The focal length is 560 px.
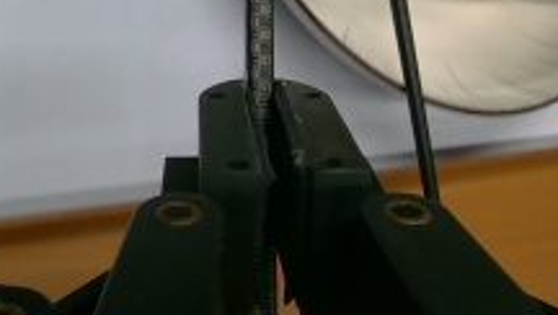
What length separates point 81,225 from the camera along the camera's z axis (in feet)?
0.514

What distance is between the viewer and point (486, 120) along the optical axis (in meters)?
0.240

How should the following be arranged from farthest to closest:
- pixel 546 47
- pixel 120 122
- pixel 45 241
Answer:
pixel 546 47
pixel 120 122
pixel 45 241

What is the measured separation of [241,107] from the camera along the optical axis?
0.100 m

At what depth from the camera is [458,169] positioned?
0.214m

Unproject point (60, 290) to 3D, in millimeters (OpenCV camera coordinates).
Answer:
(-62, 38, 156)

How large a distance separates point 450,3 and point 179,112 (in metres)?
0.125

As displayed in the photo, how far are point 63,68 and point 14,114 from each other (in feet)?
0.069

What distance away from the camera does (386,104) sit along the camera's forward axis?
0.220 meters

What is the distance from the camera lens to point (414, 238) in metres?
0.070

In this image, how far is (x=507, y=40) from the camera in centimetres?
24.0

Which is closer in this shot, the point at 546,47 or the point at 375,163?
the point at 375,163

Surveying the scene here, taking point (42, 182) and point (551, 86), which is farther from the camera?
point (551, 86)

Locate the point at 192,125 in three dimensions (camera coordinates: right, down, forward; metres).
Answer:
(-0.029, -0.011, 0.186)

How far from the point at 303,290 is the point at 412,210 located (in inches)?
0.75

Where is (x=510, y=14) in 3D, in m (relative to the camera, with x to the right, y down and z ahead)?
(0.097, -0.061, 0.245)

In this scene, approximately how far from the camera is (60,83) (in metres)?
0.168

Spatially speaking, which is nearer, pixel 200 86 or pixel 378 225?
pixel 378 225

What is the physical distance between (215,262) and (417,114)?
133 mm

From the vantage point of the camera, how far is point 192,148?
184mm

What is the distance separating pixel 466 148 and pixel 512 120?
29 millimetres

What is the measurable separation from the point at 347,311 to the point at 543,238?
183 mm

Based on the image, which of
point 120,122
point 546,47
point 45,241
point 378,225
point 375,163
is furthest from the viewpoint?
point 546,47
